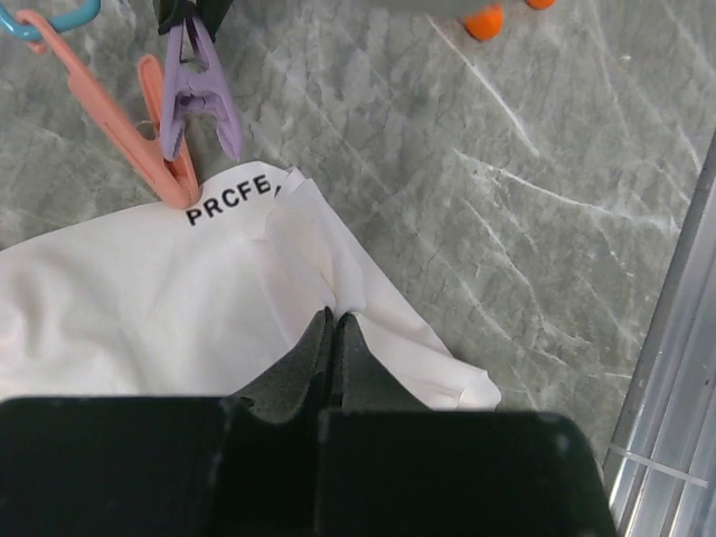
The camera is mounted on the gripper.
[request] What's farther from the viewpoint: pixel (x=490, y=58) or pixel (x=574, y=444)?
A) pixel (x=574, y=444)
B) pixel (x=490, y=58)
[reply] B
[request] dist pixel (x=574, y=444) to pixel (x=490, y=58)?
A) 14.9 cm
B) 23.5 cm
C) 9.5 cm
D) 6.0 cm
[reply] B
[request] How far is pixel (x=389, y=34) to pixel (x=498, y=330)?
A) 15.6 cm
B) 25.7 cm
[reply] A
